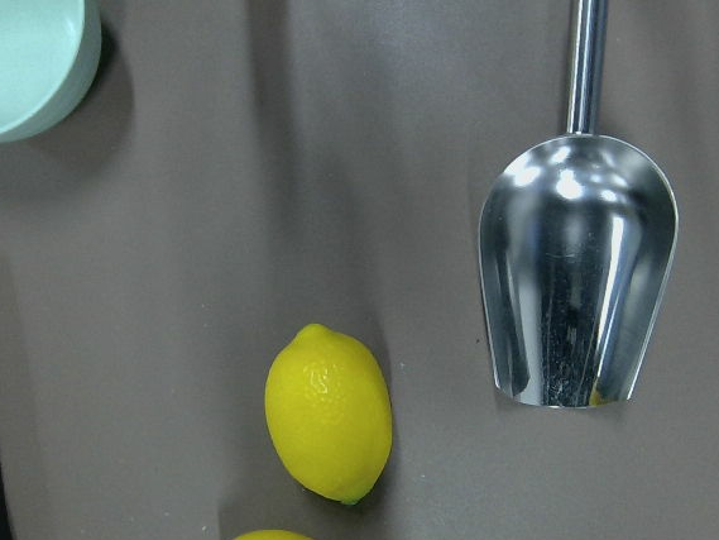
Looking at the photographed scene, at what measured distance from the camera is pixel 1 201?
379 millimetres

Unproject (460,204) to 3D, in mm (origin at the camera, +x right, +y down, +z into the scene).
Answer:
(60, -39, 344)

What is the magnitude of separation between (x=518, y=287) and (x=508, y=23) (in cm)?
16.0

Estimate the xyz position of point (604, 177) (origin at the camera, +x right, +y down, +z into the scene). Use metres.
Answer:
(0.123, -0.046, 0.291)

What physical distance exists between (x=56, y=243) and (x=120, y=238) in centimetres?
4.3

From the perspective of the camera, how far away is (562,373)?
0.315 meters

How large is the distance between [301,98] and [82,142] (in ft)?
0.472

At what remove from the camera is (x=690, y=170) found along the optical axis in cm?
32.8

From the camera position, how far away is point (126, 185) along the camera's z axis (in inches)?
14.54

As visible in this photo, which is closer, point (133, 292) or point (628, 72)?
point (628, 72)

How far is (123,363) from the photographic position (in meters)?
0.366

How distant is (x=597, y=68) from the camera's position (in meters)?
0.292

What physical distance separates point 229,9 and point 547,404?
0.305 metres

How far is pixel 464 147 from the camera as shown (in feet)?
1.131

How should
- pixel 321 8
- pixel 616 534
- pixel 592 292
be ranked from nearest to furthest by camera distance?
pixel 592 292 → pixel 616 534 → pixel 321 8

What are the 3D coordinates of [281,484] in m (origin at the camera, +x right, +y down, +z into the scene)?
(-0.047, 0.128, 0.351)

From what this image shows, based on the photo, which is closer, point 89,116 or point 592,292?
point 592,292

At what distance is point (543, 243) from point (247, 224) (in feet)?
0.574

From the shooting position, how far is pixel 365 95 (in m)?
0.353

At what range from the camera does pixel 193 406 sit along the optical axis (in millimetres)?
359

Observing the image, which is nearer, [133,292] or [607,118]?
[607,118]

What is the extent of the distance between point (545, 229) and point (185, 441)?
0.245 metres

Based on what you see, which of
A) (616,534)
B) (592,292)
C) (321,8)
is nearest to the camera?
(592,292)
